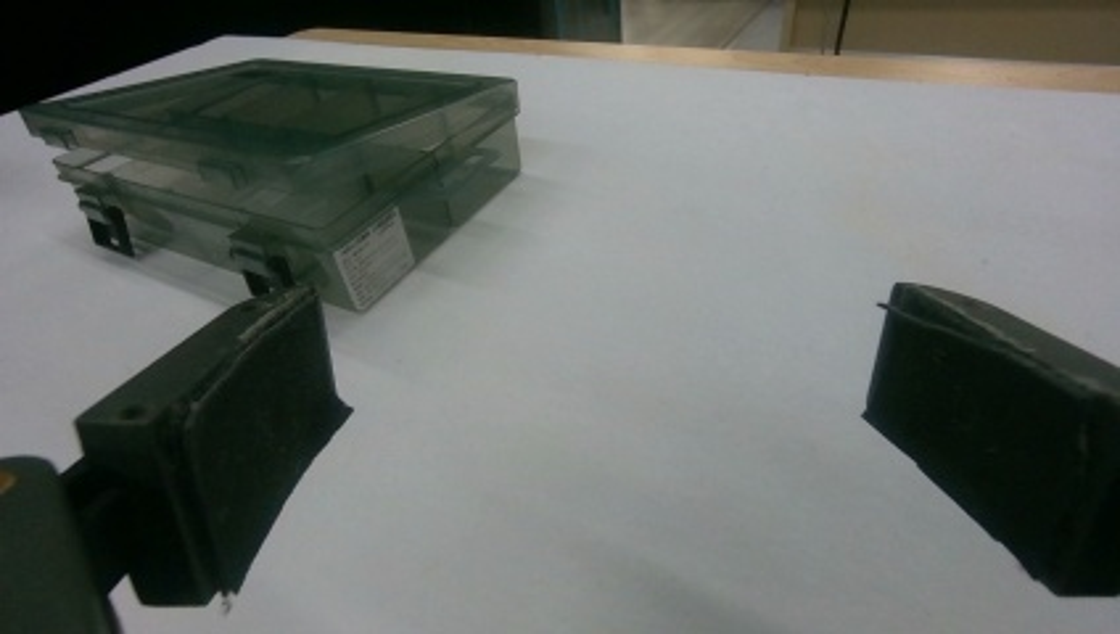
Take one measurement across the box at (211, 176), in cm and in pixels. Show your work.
True span: about 21.1 cm
Edge pixels: (58, 165), (487, 198)
Span in pixels = sqrt((487 - 58)^2 + (198 - 165)^2) = 430 px
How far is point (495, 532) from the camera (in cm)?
15.6
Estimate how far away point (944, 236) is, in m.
0.229
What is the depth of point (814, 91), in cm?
34.6
